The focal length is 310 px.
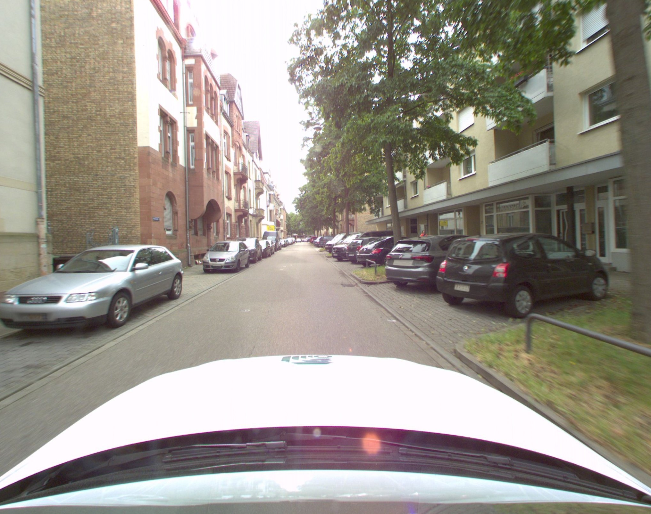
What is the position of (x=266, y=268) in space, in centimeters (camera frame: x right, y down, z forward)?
(-307, 58, 1570)

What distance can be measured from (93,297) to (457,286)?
21.7 feet

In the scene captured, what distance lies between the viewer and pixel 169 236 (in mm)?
14570

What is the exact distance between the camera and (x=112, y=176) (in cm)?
1251

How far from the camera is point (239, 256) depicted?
1435 cm

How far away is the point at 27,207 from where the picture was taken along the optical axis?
6.81 meters

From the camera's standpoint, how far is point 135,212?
41.6ft

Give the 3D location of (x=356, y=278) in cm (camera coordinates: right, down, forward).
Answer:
(106, 73, 1139)

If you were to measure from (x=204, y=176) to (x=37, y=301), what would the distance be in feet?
44.5

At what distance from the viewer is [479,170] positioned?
57.1 ft

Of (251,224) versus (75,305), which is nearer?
(75,305)

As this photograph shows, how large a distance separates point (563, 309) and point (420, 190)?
21026 millimetres

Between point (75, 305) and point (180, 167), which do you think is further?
point (180, 167)

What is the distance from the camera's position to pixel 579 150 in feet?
37.2

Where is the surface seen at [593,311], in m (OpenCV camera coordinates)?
(4.36, 0.86, 5.53)

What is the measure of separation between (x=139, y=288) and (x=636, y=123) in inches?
307

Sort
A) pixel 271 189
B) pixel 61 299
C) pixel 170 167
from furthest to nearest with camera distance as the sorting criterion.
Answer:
1. pixel 271 189
2. pixel 170 167
3. pixel 61 299

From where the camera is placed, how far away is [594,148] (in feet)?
35.3

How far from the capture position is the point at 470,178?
60.2 ft

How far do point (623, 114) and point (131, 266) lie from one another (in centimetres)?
861

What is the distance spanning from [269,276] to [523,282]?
8574mm

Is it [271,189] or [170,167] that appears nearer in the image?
[170,167]

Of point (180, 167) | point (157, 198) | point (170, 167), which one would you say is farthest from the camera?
point (180, 167)
